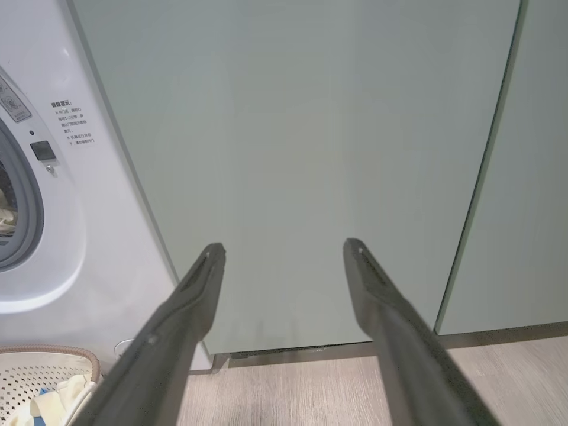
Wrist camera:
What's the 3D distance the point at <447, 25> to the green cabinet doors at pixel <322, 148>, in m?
0.167 metres.
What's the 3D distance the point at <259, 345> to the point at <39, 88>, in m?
0.485 metres.
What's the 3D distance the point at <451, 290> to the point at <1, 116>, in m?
0.661 metres.
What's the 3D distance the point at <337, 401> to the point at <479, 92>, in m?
0.542 metres.
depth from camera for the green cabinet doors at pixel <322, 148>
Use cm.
33.1 centimetres.
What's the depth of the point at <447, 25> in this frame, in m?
0.268 metres.
